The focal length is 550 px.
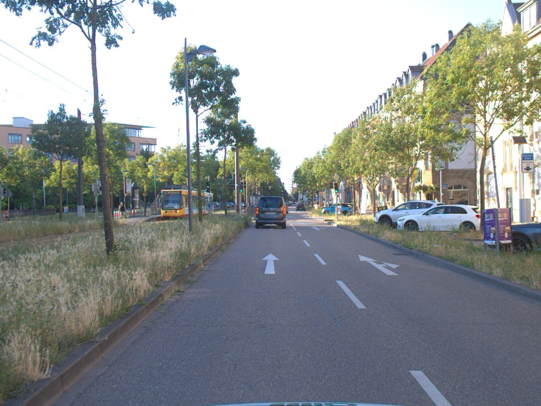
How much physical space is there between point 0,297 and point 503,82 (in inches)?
740

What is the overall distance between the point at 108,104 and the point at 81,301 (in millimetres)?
5236

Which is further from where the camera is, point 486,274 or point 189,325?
point 486,274

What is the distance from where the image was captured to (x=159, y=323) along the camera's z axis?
695cm

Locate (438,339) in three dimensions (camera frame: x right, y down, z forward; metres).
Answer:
(1.95, 1.51, 6.31)

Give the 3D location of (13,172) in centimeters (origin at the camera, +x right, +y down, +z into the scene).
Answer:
(-2269, -257, 4882)

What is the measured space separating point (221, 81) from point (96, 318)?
1794cm

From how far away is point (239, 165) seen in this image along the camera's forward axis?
47.4 m

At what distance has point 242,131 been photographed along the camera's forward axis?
36.0m

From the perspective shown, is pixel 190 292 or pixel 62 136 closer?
pixel 190 292

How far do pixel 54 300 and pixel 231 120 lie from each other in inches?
1289

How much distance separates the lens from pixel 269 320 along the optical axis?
23.5 feet

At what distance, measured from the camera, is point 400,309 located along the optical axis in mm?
7889

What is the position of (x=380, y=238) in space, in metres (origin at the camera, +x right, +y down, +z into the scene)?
(4.51, 1.37, 22.21)

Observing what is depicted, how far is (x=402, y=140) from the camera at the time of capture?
3390cm

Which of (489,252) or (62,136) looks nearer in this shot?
(489,252)

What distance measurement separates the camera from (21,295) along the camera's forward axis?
18.1 ft

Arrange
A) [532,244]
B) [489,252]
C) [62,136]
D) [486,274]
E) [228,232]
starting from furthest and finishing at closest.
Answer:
[62,136] → [228,232] → [489,252] → [532,244] → [486,274]

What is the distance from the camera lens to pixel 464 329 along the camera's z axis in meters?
6.60

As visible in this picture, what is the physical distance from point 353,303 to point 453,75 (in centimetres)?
1598

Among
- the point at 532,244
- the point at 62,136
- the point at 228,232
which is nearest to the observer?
the point at 532,244

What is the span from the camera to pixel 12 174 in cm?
4853

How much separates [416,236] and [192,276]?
10.1 meters
